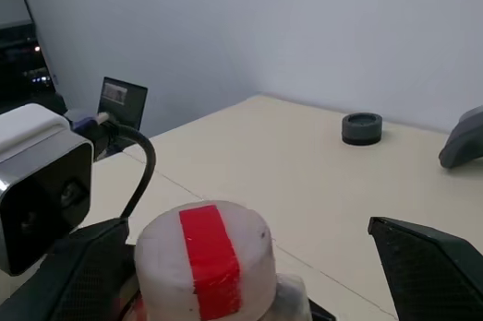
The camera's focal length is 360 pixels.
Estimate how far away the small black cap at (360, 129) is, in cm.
58.2
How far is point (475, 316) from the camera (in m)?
0.063
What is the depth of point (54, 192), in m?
0.121
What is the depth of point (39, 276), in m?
0.069
